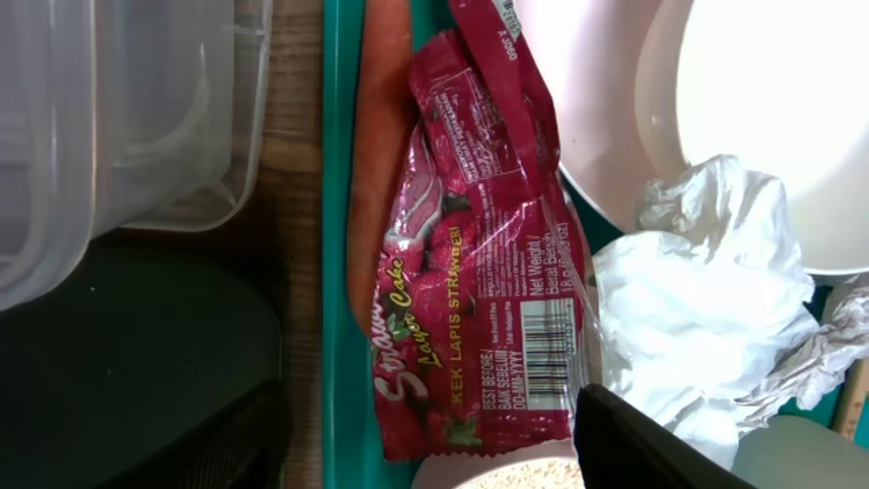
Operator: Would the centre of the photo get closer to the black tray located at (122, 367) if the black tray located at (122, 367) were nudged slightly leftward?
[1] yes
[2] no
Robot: 2
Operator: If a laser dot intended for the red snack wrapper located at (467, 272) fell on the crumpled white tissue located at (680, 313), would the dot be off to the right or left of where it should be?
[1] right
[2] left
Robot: 1
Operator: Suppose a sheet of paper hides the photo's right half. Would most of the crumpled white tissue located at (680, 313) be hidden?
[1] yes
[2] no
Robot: 1
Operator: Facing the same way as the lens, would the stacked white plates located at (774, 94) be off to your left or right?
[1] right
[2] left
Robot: 1
